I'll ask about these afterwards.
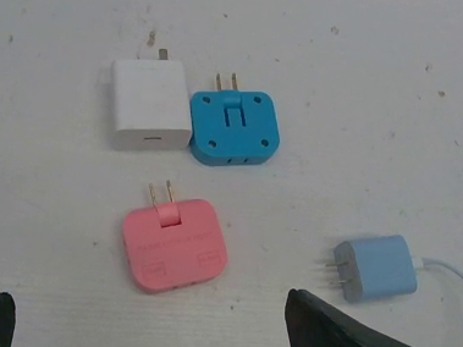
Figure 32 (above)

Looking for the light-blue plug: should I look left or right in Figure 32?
right
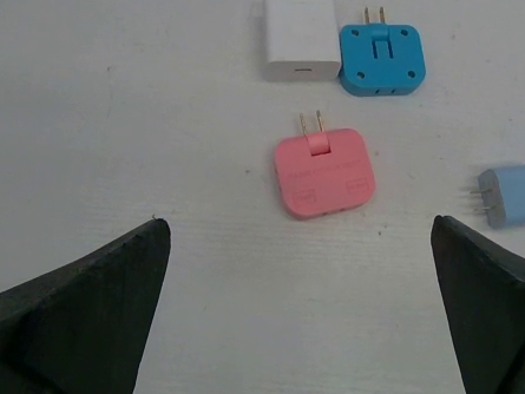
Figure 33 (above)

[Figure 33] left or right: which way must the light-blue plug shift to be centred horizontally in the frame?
left
